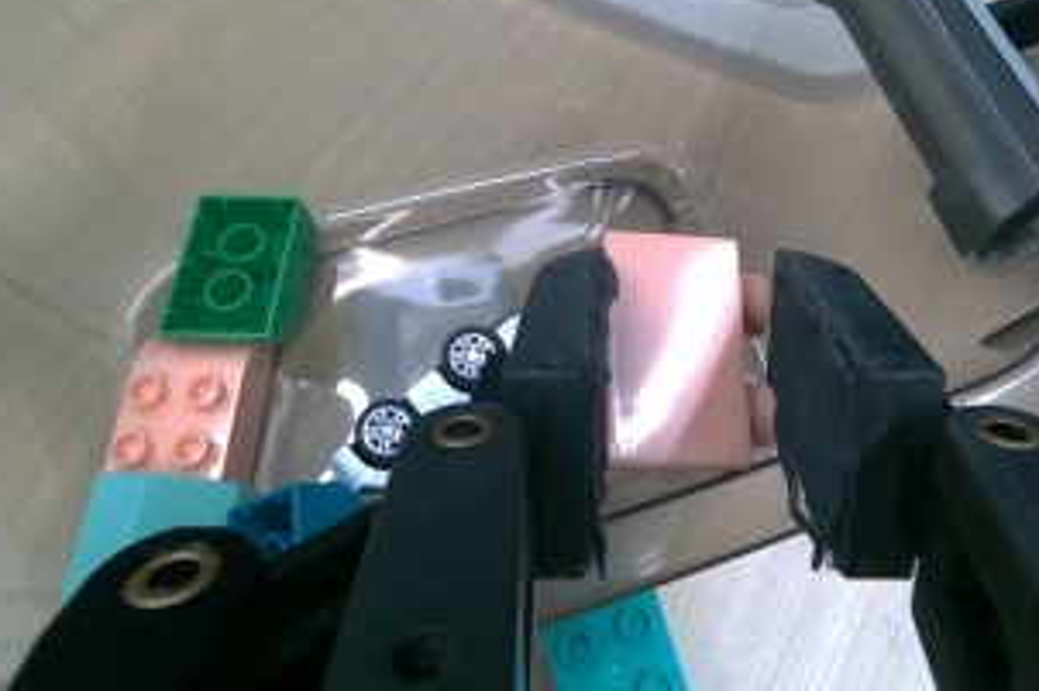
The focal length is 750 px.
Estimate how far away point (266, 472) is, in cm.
22.2
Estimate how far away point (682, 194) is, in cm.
27.5
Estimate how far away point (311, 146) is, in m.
0.28
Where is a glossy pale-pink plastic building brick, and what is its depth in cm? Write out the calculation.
Location: (194, 407)
Edge pixels: (183, 473), (196, 347)
Apparent size = sqrt((196 - 183)^2 + (473 - 347)^2) = 127 px
Physical size ≈ 3.7 cm
Distance = focal length * physical size / apparent size = 750 * 3.7 / 127 = 21.9 cm
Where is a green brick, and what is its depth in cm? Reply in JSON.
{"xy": [242, 269], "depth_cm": 22.4}
